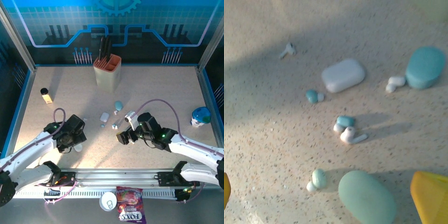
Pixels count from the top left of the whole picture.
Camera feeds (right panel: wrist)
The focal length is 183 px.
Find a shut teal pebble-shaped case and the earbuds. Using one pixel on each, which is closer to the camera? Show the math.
Shut teal pebble-shaped case: at (367, 198), depth: about 17.6 cm
Earbuds: at (349, 135), depth: about 21.8 cm
Comparison: 17.6 < 21.8
Closer: shut teal pebble-shaped case
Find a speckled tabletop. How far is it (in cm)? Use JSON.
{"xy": [261, 149], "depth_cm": 25.0}
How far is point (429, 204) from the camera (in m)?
0.08
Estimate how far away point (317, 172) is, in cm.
20.9
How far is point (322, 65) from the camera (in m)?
0.30
